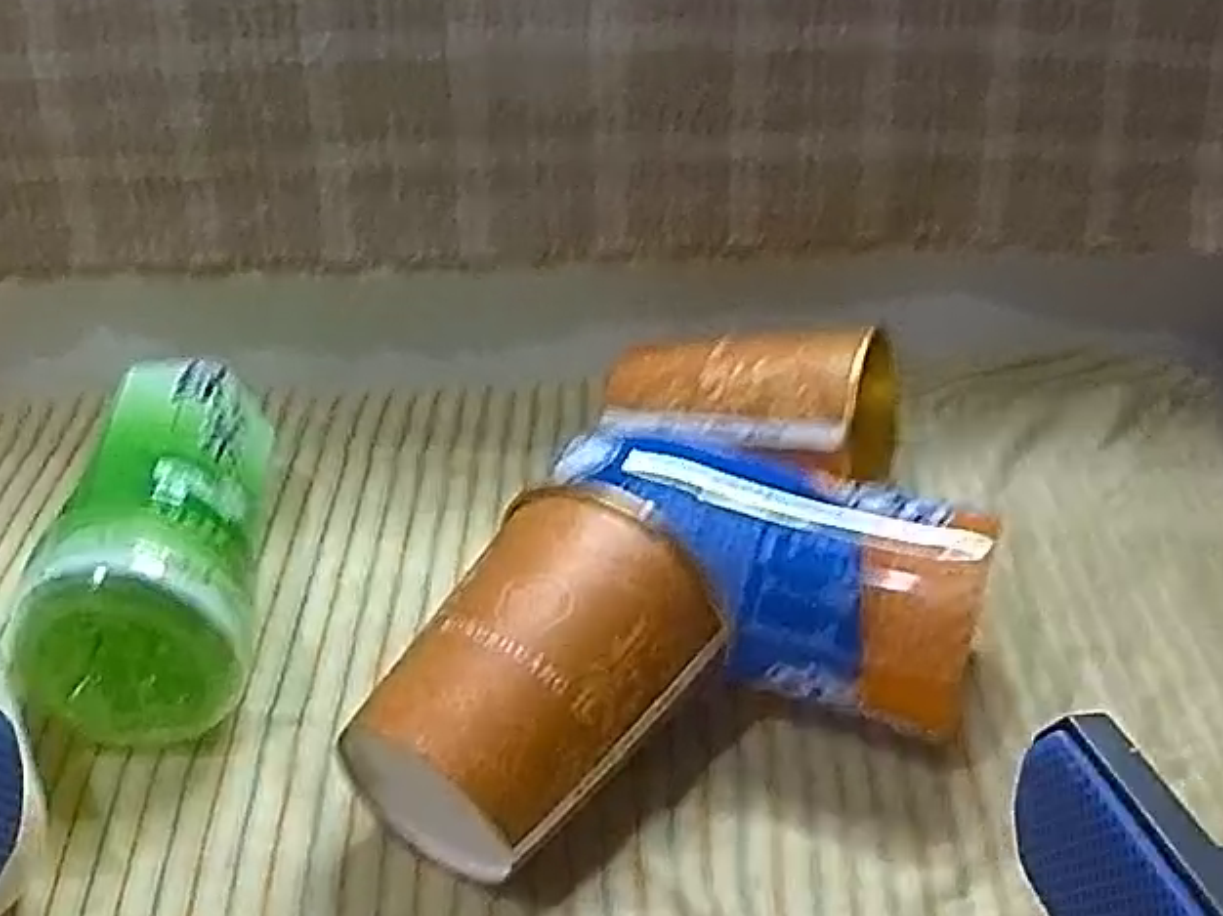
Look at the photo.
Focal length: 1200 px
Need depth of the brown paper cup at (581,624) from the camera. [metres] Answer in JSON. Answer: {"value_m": 0.276}
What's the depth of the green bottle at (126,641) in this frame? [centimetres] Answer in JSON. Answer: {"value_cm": 29.4}
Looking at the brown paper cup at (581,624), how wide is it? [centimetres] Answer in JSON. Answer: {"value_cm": 5.7}
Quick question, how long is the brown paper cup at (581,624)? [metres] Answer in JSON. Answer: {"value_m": 0.100}
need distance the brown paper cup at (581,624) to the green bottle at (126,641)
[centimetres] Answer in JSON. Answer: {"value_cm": 11.8}
